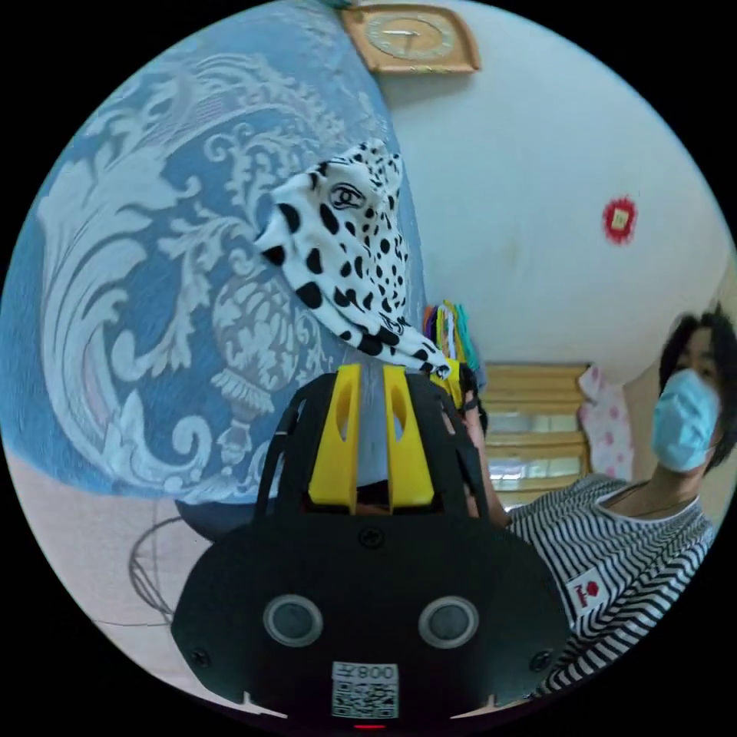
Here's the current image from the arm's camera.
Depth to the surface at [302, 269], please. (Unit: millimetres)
~163 millimetres

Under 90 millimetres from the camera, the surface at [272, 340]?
no

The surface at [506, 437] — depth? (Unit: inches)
~69.6 inches

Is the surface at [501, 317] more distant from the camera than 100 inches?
no

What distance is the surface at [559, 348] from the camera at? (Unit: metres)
~1.594 metres

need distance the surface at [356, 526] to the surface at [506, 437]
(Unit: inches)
~87.2 inches

